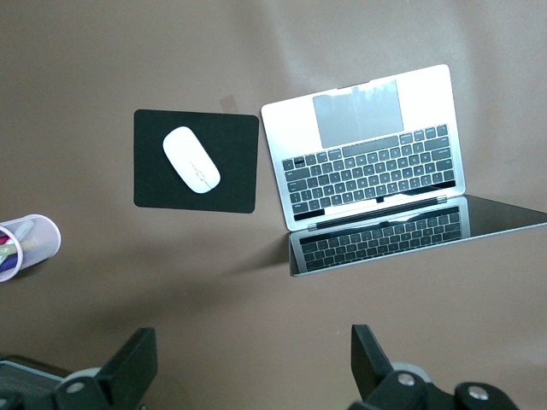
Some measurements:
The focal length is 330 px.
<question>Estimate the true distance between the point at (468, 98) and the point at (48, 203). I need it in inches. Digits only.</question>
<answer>28.4</answer>
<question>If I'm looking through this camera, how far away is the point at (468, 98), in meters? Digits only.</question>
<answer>0.525</answer>
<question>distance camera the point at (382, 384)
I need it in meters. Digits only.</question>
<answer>0.104</answer>
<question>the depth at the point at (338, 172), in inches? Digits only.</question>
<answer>21.3</answer>
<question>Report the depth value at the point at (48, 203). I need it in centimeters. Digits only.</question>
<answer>56.5</answer>
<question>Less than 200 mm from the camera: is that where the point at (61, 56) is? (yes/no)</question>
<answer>No.</answer>
